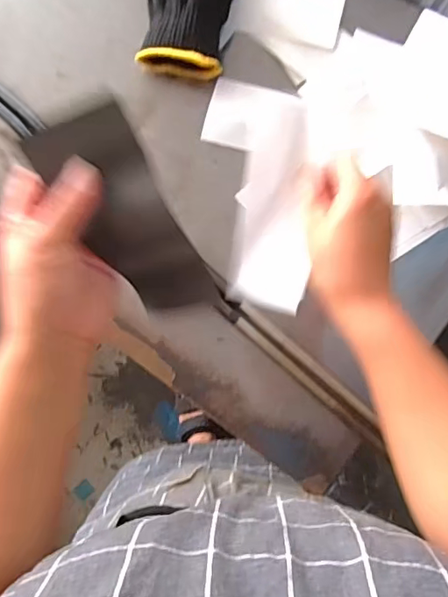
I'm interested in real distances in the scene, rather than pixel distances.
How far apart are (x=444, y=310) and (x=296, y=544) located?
1.021 ft

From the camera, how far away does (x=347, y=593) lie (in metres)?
0.22

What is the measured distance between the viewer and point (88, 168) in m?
0.32

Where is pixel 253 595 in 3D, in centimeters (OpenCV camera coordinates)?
(1.4, 13.6, 22.6)

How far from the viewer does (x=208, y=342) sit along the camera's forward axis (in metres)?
0.50

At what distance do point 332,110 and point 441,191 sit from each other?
0.13 metres

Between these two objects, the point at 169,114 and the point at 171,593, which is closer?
the point at 171,593

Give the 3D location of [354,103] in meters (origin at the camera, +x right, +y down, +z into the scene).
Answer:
(0.126, -0.186, 0.481)

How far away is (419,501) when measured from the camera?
0.33 metres

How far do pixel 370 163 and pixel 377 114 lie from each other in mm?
51

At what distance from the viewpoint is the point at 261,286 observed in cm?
42.9

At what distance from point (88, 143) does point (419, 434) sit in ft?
0.92

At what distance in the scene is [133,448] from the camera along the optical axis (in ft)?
4.17

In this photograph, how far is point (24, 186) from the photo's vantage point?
0.35 meters

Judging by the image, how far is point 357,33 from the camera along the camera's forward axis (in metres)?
0.51

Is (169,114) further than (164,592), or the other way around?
(169,114)

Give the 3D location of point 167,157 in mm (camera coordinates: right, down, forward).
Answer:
(-55, -141, 515)

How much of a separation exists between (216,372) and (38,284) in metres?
0.24

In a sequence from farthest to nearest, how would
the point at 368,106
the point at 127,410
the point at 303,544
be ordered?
the point at 127,410 → the point at 368,106 → the point at 303,544

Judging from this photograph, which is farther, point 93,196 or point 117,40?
point 117,40

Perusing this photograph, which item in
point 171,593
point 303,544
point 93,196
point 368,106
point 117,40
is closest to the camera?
point 171,593

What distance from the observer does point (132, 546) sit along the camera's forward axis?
246 mm

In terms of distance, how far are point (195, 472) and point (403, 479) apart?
22.2cm
